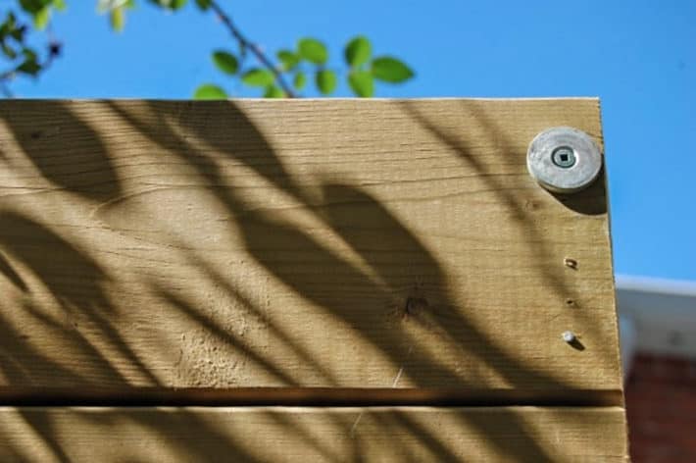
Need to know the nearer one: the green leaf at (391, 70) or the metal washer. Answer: The closer one is the metal washer.
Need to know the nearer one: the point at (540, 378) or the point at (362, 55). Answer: The closer one is the point at (540, 378).
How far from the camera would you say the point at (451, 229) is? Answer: I'd say 24.3 inches.
